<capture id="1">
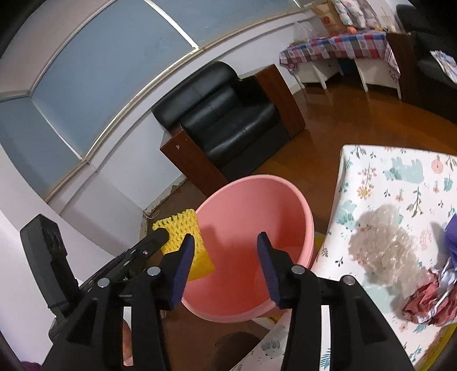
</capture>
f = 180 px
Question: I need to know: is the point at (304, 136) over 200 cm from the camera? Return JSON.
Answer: {"estimate": false}

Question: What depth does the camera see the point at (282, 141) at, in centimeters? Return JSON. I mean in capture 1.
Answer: {"estimate_cm": 115.1}

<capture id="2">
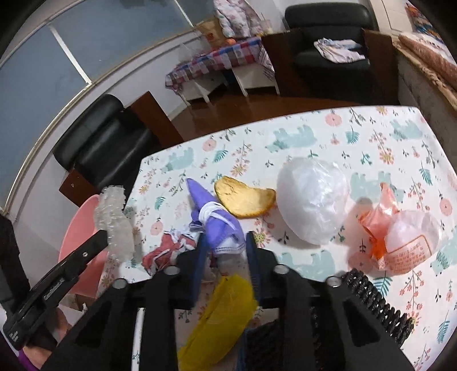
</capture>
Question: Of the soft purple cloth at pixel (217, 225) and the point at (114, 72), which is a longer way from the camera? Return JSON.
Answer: {"estimate": "point at (114, 72)"}

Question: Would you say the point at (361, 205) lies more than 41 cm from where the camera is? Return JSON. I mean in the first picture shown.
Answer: {"estimate": false}

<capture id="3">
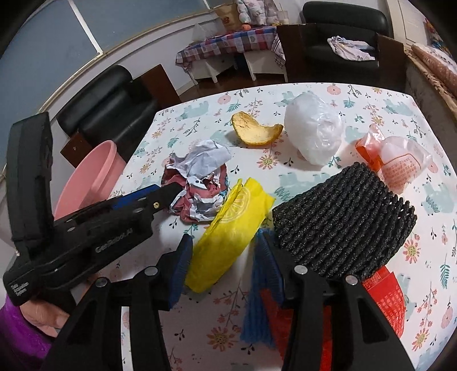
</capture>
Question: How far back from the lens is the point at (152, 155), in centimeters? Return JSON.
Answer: {"estimate_cm": 26.2}

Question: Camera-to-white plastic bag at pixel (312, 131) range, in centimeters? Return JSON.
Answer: {"estimate_cm": 12.4}

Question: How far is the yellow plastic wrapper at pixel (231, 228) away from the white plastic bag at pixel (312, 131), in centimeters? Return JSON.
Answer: {"estimate_cm": 10.0}

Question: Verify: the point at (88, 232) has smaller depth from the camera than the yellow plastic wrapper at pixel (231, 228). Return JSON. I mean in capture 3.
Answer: {"estimate": true}

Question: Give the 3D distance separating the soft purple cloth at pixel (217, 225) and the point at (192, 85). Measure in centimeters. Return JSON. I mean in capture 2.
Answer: {"estimate_cm": 202.1}

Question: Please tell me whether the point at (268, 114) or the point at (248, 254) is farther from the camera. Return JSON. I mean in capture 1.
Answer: {"estimate": "point at (268, 114)"}

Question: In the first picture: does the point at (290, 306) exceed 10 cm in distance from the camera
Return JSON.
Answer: {"estimate": false}

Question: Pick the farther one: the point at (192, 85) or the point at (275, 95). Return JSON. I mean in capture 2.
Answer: {"estimate": "point at (192, 85)"}

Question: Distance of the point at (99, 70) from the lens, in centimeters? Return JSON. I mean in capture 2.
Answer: {"estimate_cm": 106.7}

